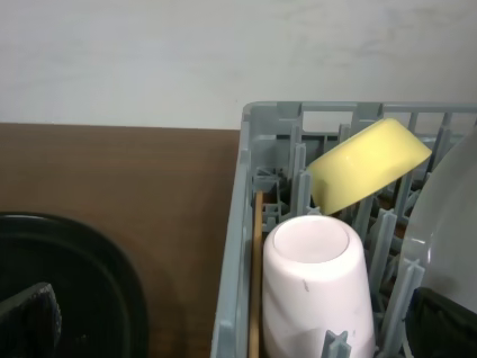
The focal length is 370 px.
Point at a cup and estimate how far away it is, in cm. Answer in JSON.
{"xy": [315, 289], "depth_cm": 20.0}
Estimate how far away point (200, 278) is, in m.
0.333
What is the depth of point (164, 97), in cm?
62.4
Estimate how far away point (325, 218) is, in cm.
23.3
